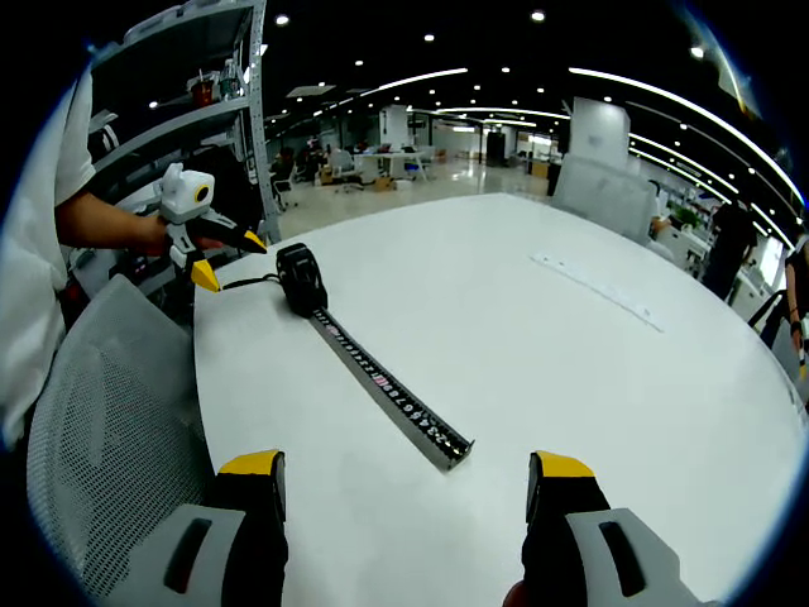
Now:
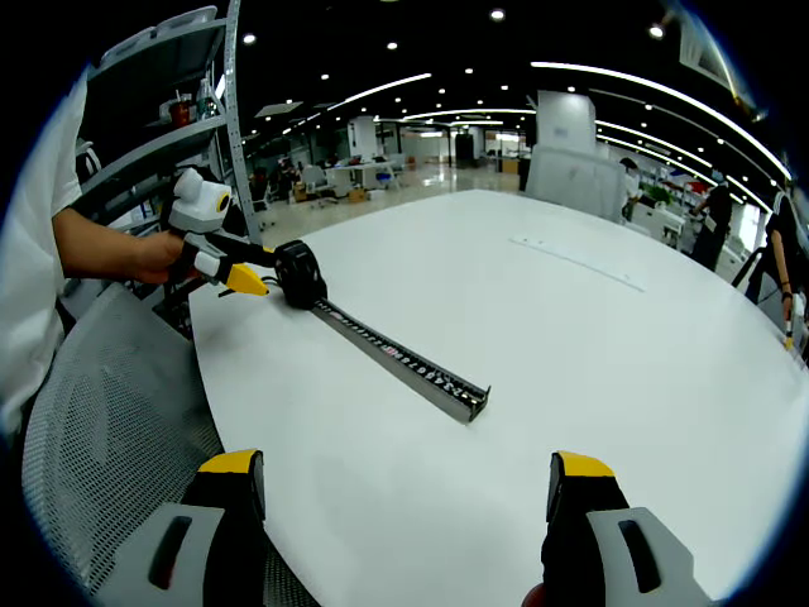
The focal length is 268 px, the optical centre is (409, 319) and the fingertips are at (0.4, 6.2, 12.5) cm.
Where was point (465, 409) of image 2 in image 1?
[445, 458]
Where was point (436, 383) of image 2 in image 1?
[420, 426]
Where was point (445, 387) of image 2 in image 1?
[429, 431]
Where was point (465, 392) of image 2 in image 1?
[449, 440]
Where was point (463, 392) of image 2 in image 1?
[446, 440]
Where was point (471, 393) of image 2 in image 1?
[454, 442]
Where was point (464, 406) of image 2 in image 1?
[444, 456]
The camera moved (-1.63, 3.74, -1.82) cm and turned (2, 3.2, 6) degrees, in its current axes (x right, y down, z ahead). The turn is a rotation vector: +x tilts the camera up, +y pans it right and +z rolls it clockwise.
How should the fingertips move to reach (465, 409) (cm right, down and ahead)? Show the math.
In image 1: (445, 458)
Lens distortion: too large to triangulate
Estimated depth ≈ 19.4 cm
Right of the camera ≈ 4.3 cm
Down from the camera ≈ 6.8 cm
Offset = (right, down, depth) - fingertips = (4.3, 6.8, 19.4) - (0.4, 6.2, 12.5) = (3.9, 0.6, 6.9) cm
Would the fingertips close on that exact spot? no
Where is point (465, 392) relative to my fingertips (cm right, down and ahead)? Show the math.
In image 1: (449, 440)
Lens distortion: too large to triangulate
Estimated depth ≈ 20.5 cm
Right of the camera ≈ 4.5 cm
Down from the camera ≈ 5.8 cm
Offset = (right, down, depth) - fingertips = (4.5, 5.8, 20.5) - (0.4, 6.2, 12.5) = (4.1, -0.4, 8.0) cm
Would the fingertips close on that exact spot? no
